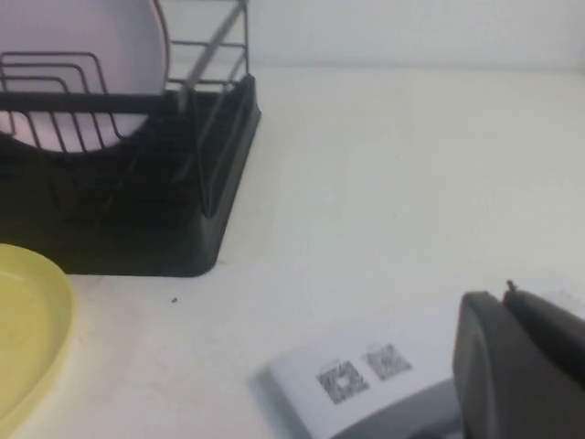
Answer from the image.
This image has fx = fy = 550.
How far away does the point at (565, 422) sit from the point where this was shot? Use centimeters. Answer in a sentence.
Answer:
The point at (565, 422) is at a depth of 6.6 cm.
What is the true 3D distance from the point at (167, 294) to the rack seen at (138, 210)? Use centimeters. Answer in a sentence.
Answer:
The vector from the point at (167, 294) to the rack seen at (138, 210) has a length of 6.2 cm.
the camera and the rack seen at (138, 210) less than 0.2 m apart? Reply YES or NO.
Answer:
NO
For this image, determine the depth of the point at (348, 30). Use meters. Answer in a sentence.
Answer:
In this image, the depth of the point at (348, 30) is roughly 0.718 m.
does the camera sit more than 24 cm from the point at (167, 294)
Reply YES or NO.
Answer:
YES
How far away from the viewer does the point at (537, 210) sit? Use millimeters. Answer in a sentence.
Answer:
Relative to the camera, the point at (537, 210) sits at a depth of 439 mm.
